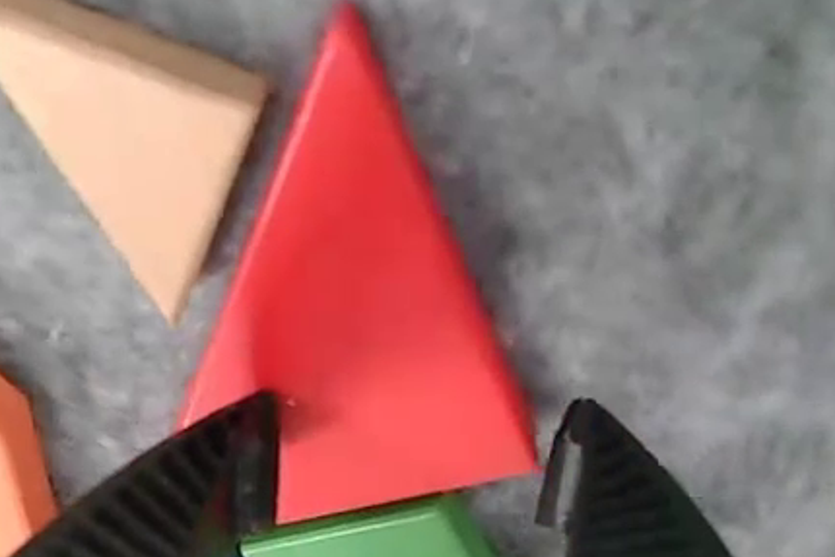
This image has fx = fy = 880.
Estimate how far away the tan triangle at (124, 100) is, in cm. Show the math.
Real span: about 1.9 cm
Edges: (50, 154), (196, 50)
Span in pixels = sqrt((196 - 50)^2 + (154 - 50)^2) = 179 px
Depth = focal length * real span / span in pixels = 880 * 1.9 / 179 = 9.3 cm
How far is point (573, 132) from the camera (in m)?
0.095
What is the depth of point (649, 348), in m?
0.113
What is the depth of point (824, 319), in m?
0.107
